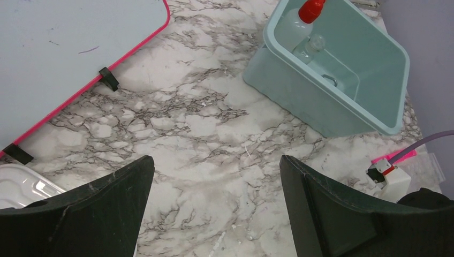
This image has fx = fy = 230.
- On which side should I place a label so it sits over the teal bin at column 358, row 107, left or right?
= right
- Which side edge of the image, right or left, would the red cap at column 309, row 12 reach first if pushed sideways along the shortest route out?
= right
